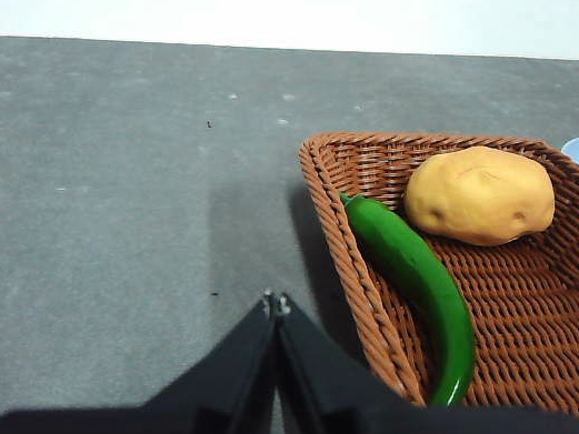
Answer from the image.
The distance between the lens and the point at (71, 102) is 51.1 cm.
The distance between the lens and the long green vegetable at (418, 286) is 27.8 cm.
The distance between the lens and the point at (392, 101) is 60.7 cm.
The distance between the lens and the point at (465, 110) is 60.5 cm.
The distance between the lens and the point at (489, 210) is 31.5 cm.
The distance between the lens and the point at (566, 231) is 34.0 cm.
